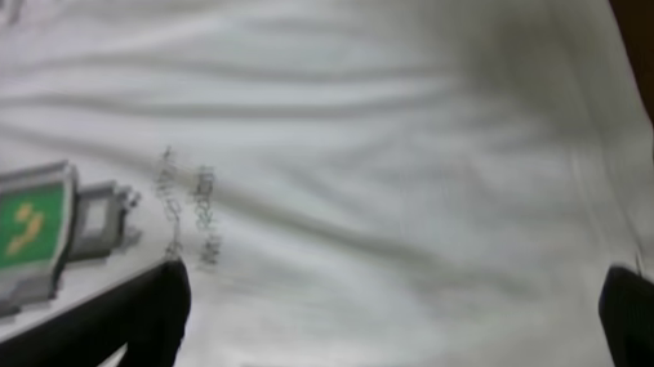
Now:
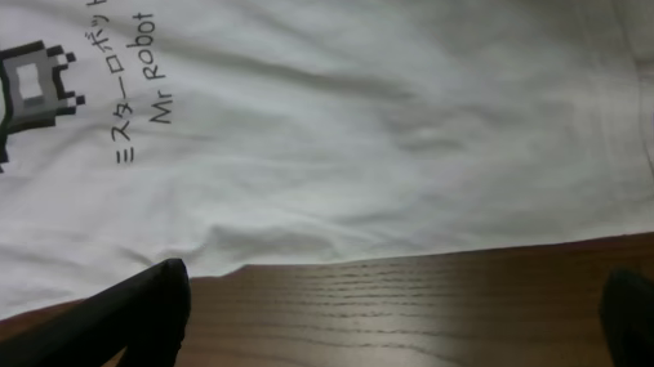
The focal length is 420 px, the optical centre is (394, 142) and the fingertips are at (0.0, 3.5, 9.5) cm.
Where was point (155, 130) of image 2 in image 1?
[202, 269]
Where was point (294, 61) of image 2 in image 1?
[334, 219]
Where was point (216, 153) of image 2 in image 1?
[253, 299]
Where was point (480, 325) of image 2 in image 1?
out of view
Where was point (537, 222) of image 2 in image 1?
out of view
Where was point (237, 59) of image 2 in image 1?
[284, 213]
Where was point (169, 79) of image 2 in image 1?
[221, 224]
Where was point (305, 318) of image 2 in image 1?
out of view
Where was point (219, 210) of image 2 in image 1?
[250, 352]
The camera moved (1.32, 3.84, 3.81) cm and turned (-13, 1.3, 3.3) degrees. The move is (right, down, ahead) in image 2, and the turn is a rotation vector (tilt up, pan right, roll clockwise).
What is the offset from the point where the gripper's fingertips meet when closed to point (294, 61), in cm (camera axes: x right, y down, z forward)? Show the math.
Match in image 1: (334, 219)
Lens distortion: small
With the camera's turn undone = (334, 219) rotated by (13, -1.3, -3.3) degrees = (327, 127)
Shift in y = 127 - 61 = 66 px
Pixels from centre = 127 - 142 = -15 px
Depth = (focal length · move down - pixels from centre · move ahead) / shift = (420 · 3.84 - (-15) · 3.81) / 66 = (1612.8 - (-57.15)) / 66 = 1669.95 / 66 = 25.3 cm
Right of the camera = (x - centre x) · depth / focal length = (294 - 394) · 25.3 / 420 = -6.0 cm
Down from the camera = (y - centre y) · depth / focal length = (61 - 142) · 25.3 / 420 = -4.9 cm
Offset = (right, down, depth) - fingertips = (-6.0, -4.9, 25.3) - (0.0, 3.5, 9.5) = (-6.0, -8.4, 15.8) cm
Would closing now pinch that exact spot? no
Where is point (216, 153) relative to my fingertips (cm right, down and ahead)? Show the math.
Match in image 1: (253, 299)
Lens distortion: small
With the camera's turn undone = (253, 299) rotated by (13, -1.3, -3.3) degrees = (257, 206)
Shift in y = 206 - 153 = 53 px
Pixels from centre = 206 - 142 = 64 px
Depth = (focal length · move down - pixels from centre · move ahead) / shift = (420 · 3.84 - 64 · 3.81) / 53 = (1612.8 - 243.84) / 53 = 1368.96 / 53 = 25.8 cm
Right of the camera = (x - centre x) · depth / focal length = (216 - 394) · 25.8 / 420 = -10.9 cm
Down from the camera = (y - centre y) · depth / focal length = (153 - 142) · 25.8 / 420 = 0.7 cm
Offset = (right, down, depth) - fingertips = (-10.9, 0.7, 25.8) - (0.0, 3.5, 9.5) = (-10.9, -2.8, 16.3) cm
Would closing now pinch that exact spot? no
